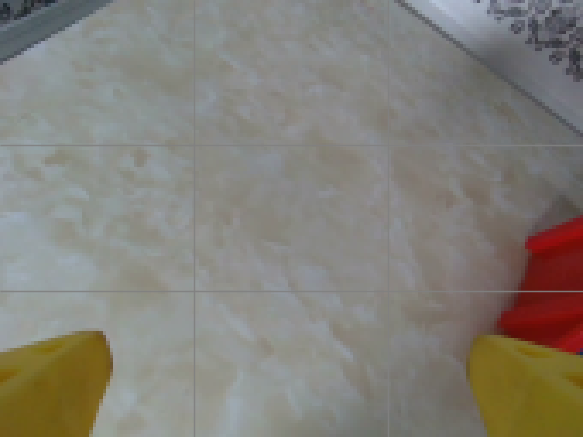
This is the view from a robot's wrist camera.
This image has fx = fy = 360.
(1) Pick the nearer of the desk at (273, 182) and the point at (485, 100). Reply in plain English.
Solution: Looking at the desk at (273, 182) and the point at (485, 100), the camera sits closer to the desk at (273, 182).
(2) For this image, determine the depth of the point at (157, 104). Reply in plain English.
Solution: The point at (157, 104) appears at a camera distance of 0.260 metres.
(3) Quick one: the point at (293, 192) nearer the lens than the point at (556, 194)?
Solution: Yes.
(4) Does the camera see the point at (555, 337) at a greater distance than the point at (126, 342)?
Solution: Yes.
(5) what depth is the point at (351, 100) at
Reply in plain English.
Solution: Seen from the camera, the point at (351, 100) lies at a depth of 0.332 metres.
